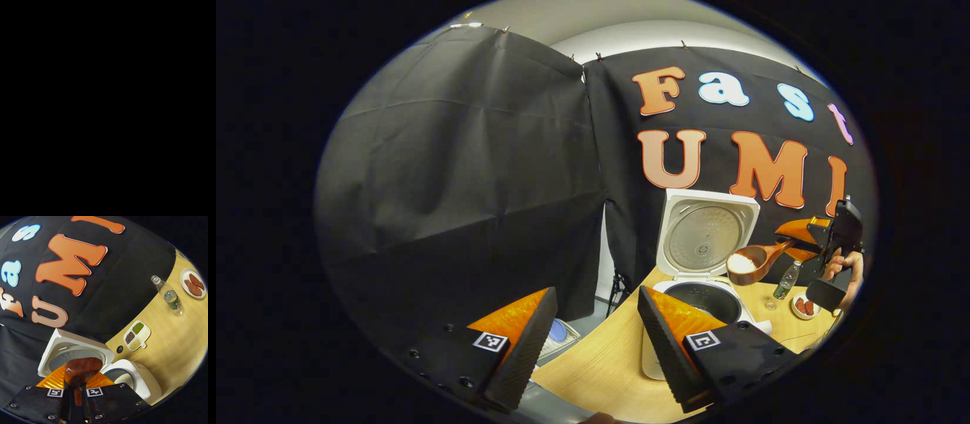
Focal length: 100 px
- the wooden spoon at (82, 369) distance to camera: 2.7 inches
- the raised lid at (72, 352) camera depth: 8.3 inches
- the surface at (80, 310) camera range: 21.9 inches
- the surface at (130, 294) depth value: 19.6 inches
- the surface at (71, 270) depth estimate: 15.0 inches
